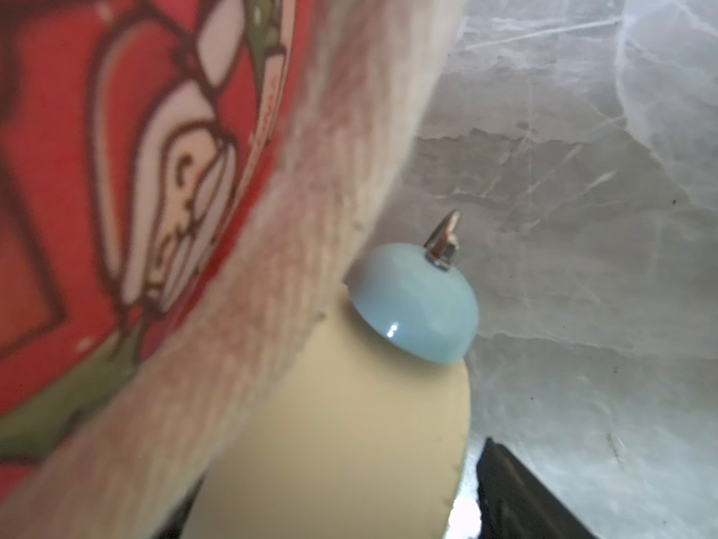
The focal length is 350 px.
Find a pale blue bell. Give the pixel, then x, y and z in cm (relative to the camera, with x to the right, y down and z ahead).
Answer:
(415, 309), at (1.2, 0.8, 8.1)

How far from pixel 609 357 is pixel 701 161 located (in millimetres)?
82

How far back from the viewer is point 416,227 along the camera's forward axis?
158 millimetres

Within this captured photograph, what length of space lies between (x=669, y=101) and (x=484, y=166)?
0.076 metres

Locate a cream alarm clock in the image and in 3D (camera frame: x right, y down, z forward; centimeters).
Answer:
[340, 445], at (-0.4, 3.4, 7.2)

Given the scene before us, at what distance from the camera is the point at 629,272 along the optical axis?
15.4 centimetres

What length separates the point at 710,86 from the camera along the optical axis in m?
0.158

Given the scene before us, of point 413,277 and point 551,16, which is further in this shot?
point 551,16

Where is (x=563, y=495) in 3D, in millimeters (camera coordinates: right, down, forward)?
(80, 84, 148)

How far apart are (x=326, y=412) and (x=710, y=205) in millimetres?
175

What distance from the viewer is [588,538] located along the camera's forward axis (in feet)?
0.212

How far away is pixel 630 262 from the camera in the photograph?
0.505ft

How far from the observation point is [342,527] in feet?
0.226

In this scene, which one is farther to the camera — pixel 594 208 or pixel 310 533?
pixel 594 208

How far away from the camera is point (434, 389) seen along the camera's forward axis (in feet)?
0.279

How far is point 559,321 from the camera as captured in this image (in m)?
0.153

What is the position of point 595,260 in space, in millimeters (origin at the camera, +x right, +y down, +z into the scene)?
(96, -3, 155)

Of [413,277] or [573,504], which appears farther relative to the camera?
[573,504]

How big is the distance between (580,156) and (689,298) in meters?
0.067
